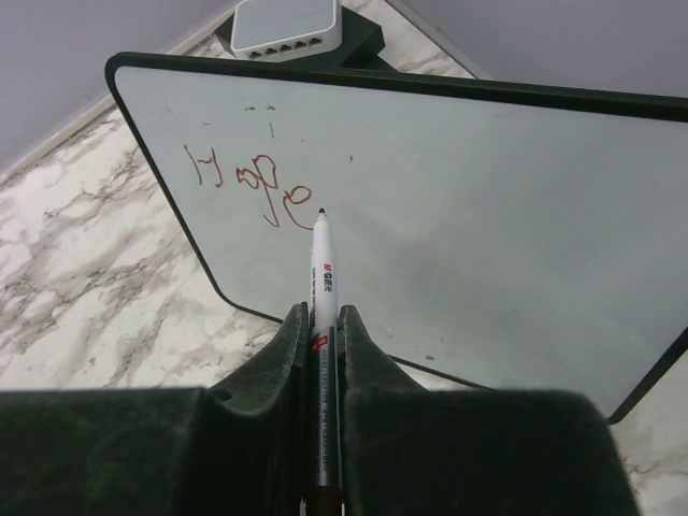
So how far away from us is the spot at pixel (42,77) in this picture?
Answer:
The camera is 49.4 cm from the spot at pixel (42,77).
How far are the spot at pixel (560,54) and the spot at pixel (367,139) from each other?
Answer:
Best guess: 26.4 cm.
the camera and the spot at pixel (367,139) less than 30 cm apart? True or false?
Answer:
true
